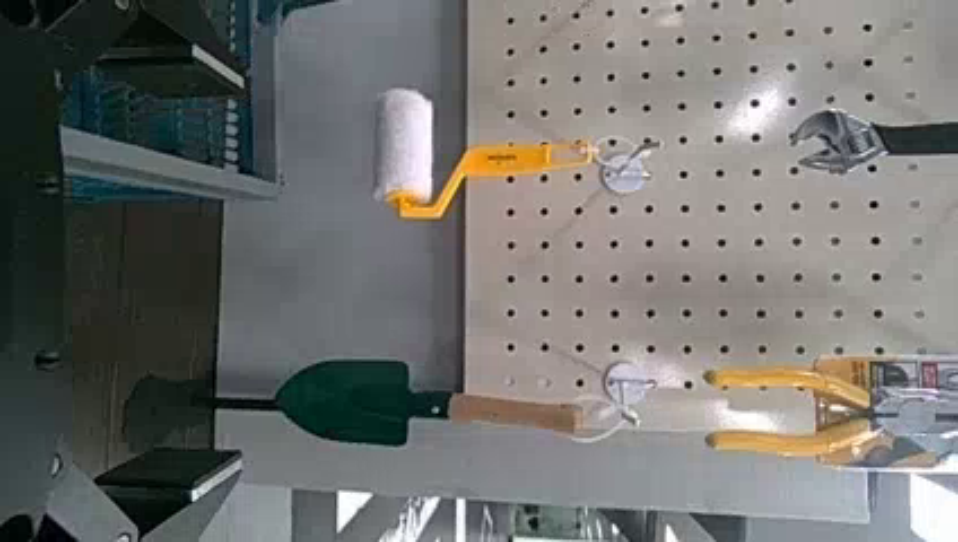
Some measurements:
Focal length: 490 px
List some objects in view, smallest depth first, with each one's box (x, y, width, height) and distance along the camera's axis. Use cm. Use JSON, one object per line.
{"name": "yellow handled pliers", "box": [705, 368, 169, 88], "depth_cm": 29.9}
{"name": "blue wire basket", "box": [61, 0, 192, 201], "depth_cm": 33.4}
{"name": "green garden trowel", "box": [212, 359, 371, 88], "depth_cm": 33.7}
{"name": "white paint roller", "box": [375, 88, 59, 115], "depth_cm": 34.9}
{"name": "white pegboard", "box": [465, 0, 493, 431], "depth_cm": 39.8}

